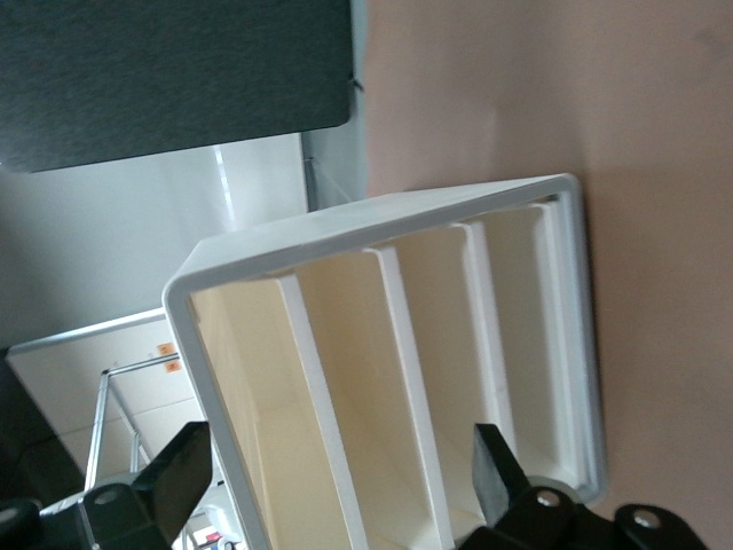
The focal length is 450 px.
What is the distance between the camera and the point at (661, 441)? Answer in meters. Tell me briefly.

Roughly 0.318 m from the viewpoint.

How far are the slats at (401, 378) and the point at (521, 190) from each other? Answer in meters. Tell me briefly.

Close to 0.159 m.

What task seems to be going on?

reaching toward a white shelf unit

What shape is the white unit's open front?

It is a rectangle with rounded corners.

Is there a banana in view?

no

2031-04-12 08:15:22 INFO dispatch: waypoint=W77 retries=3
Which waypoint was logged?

W77

